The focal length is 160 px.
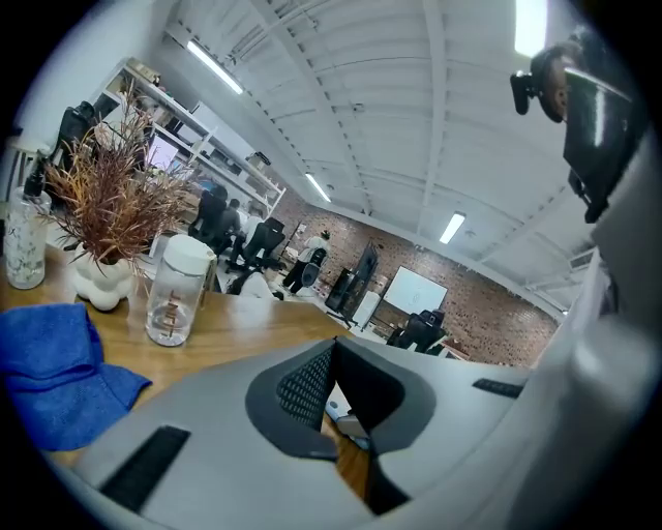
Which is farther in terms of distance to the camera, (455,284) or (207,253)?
(455,284)

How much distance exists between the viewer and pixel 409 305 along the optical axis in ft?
10.480

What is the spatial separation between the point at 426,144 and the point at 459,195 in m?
1.008

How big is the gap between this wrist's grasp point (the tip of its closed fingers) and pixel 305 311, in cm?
58.1

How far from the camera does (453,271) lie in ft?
10.328

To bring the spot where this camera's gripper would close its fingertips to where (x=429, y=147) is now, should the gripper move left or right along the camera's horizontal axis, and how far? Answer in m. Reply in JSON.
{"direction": "right", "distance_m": 1.267}

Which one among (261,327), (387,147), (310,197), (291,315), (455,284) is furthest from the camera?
(310,197)

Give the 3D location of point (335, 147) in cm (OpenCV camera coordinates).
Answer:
(6.4, -216.0, 251.2)

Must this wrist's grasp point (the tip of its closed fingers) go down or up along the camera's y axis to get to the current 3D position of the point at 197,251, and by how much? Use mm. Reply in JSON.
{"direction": "up", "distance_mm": 69}

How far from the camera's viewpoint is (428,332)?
5.724ft

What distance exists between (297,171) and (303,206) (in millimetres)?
1262

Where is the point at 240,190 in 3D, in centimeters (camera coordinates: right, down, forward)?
(-201.2, -160.0, 296.8)

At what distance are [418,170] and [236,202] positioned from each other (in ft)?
9.494

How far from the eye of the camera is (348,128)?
76.89 inches

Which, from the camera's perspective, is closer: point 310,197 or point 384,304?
point 384,304

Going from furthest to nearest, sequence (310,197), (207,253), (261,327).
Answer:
1. (310,197)
2. (261,327)
3. (207,253)

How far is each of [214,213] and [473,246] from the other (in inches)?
190.40

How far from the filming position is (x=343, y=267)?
4.103 m

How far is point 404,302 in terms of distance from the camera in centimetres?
324.1

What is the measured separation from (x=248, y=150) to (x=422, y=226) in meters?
4.518

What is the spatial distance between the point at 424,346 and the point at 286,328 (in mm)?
2144

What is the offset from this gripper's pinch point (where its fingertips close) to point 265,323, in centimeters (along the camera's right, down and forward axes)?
(-19.1, 11.1, 28.4)

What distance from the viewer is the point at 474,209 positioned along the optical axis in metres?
1.989

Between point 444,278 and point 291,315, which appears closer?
point 291,315

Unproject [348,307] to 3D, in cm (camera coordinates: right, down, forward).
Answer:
(37.7, 105.3, 362.4)

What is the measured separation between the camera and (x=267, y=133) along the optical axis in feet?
8.865

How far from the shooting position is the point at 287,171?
3838mm
